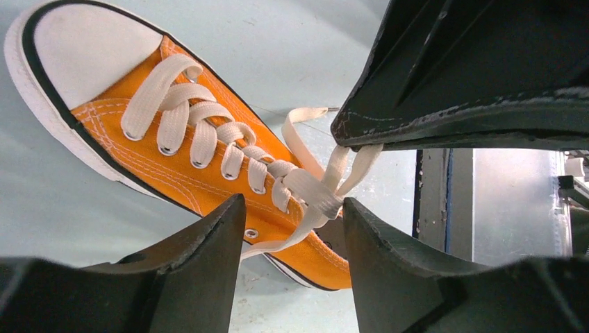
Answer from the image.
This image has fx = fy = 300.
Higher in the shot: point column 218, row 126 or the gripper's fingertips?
Point column 218, row 126.
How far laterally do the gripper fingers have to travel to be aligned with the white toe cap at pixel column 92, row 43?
3.6 inches to the left.
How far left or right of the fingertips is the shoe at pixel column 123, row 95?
3.1 inches to the left.
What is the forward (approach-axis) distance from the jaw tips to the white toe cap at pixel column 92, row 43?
2.0 inches.
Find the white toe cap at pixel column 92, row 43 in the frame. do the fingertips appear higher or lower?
Lower.
